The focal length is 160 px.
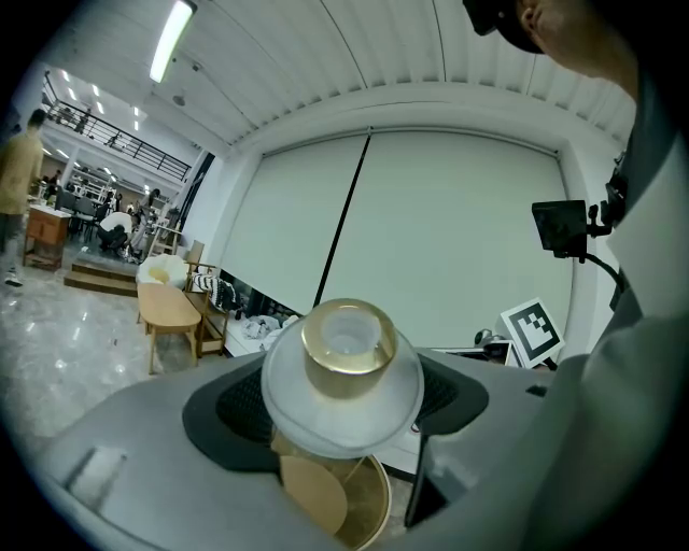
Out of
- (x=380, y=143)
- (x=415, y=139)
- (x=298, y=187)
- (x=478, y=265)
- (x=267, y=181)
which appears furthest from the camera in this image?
(x=267, y=181)

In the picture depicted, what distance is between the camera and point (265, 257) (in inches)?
62.34

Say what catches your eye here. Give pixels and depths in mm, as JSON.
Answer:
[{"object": "container", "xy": [346, 362], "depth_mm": 68}]

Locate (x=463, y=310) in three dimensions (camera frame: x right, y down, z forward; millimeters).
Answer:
(706, 225, 826)

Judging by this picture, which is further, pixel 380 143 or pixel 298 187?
pixel 298 187

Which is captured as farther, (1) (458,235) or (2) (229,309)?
(2) (229,309)

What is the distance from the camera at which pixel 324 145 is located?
155.0 cm

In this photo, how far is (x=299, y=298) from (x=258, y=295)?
0.696m

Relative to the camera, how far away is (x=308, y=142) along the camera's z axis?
166.5 cm

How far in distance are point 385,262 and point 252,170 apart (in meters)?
2.428

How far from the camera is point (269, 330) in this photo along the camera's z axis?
139.3 cm

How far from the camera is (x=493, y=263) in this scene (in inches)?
30.87

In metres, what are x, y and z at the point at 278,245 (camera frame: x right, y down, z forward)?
(-0.651, -0.264, 1.530)

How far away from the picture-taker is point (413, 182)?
1.075 metres

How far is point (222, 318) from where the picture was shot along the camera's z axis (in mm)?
1428

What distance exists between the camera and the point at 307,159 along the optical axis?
1.616 m

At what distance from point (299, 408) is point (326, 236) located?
51.01 inches

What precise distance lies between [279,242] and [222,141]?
275.5cm
